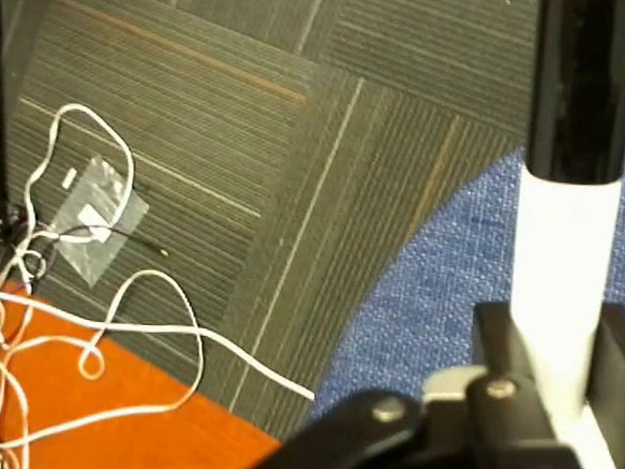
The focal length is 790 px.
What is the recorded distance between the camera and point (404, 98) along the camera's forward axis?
45.82 inches

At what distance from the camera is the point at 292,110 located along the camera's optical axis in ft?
4.077

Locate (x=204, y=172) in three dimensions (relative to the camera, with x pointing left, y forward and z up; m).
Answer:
(0.171, 1.302, 0.099)

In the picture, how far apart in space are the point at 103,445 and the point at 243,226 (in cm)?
43.9

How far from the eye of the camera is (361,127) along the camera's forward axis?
1190 mm

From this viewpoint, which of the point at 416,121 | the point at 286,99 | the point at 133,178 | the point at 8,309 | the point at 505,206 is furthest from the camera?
the point at 8,309

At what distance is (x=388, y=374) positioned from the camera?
17.75 inches

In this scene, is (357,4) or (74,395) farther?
(74,395)

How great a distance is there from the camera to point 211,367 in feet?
4.168

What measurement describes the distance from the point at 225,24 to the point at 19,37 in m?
0.420

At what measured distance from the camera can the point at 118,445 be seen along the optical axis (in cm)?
132.5

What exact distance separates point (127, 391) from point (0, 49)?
2.165 feet

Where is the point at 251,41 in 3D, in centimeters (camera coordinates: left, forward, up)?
(9.3, 128.4, 30.6)

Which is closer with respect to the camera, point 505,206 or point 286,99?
point 505,206

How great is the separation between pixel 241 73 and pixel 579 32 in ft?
3.911

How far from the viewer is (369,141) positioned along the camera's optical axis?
1.183 m

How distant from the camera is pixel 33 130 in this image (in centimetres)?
145.9

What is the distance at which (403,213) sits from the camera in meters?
1.149

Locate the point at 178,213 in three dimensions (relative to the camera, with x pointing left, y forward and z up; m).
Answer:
(0.214, 1.315, 0.034)

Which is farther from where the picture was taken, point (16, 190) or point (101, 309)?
point (16, 190)

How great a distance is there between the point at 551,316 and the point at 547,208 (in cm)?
2.3

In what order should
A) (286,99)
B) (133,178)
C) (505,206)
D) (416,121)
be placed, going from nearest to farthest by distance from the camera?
(505,206), (416,121), (286,99), (133,178)

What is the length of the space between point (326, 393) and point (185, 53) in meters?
0.972
